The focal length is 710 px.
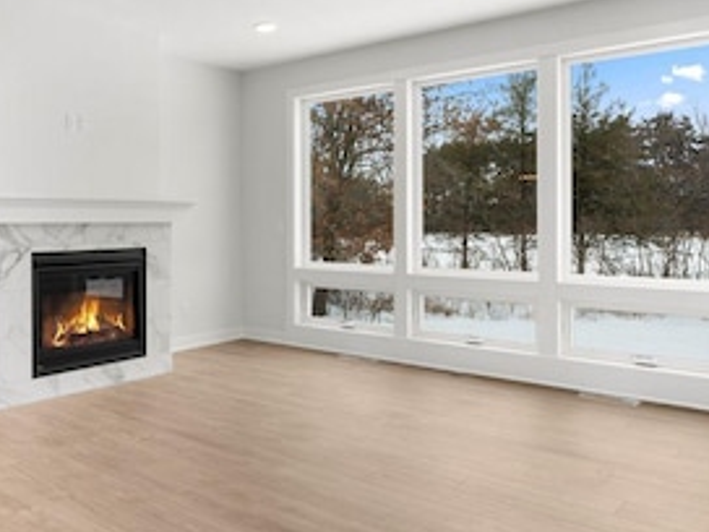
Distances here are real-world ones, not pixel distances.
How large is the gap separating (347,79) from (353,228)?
4.29ft

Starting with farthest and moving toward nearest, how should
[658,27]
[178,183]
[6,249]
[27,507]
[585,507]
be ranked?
1. [178,183]
2. [658,27]
3. [6,249]
4. [585,507]
5. [27,507]

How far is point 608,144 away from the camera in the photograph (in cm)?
536

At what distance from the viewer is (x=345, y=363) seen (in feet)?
19.6

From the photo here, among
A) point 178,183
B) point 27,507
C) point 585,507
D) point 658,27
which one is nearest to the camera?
point 27,507

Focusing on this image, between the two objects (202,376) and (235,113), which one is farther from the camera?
(235,113)

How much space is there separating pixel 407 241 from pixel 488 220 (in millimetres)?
651

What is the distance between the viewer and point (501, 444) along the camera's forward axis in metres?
4.04

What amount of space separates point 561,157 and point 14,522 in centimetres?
432

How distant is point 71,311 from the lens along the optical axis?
4768mm

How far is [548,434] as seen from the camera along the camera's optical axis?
429 cm

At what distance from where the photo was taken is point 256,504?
2.99 metres

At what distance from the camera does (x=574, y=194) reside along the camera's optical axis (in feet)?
18.0

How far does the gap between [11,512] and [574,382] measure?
3.92 m

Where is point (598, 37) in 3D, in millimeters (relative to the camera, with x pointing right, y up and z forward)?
(1545, 1545, 5202)

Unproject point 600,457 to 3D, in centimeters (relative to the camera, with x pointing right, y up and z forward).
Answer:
(113, -92, 394)

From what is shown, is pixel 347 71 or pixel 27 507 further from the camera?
pixel 347 71

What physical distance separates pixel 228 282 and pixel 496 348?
2.54 m

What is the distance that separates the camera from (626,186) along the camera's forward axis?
17.5 ft

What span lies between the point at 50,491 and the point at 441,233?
12.7ft

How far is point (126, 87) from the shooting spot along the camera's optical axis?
5.11 m

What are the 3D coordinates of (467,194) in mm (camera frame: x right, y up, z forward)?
(811, 578, 5909)

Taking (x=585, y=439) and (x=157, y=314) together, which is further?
(x=157, y=314)
